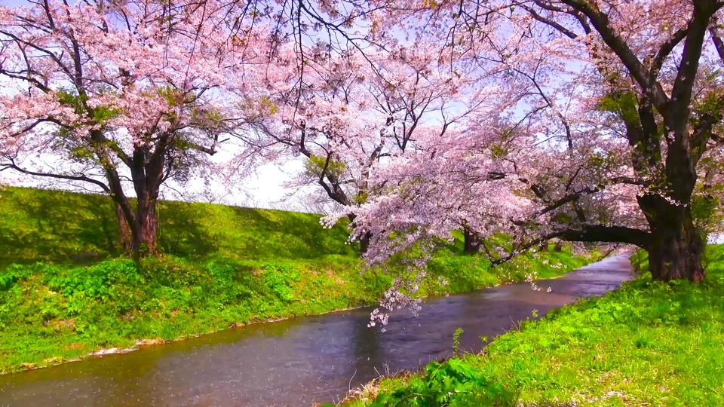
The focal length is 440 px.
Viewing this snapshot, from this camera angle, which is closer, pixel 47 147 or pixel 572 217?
pixel 572 217

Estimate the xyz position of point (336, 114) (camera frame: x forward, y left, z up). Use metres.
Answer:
(23.44, 1.34, 4.73)

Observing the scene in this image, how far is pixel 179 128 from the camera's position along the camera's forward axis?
18.0m

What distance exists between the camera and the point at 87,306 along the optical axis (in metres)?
14.7

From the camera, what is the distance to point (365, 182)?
2369 centimetres

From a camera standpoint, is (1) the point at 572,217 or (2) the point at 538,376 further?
(1) the point at 572,217

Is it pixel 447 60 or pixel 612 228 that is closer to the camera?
pixel 447 60

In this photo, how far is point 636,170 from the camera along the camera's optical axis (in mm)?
12172

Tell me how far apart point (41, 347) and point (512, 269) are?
27.3 metres

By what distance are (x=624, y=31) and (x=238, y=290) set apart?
645 inches

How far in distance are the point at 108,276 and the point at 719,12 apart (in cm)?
2038

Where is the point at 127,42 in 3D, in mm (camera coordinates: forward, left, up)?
(16562, 8778, 6016)

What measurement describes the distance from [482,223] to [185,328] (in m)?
10.9

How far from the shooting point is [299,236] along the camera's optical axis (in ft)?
98.9

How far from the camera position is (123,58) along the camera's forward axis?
16406mm

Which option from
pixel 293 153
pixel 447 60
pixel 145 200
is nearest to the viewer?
pixel 447 60

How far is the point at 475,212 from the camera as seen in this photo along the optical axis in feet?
45.1

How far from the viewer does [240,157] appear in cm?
2419

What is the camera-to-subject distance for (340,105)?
23453mm

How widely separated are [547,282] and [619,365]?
27435mm

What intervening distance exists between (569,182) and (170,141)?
602 inches

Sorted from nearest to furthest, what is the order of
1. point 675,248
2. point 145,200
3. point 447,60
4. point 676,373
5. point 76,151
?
point 676,373 → point 447,60 → point 675,248 → point 76,151 → point 145,200

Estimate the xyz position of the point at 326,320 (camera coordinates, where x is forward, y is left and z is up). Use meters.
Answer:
(18.36, 1.48, -4.86)
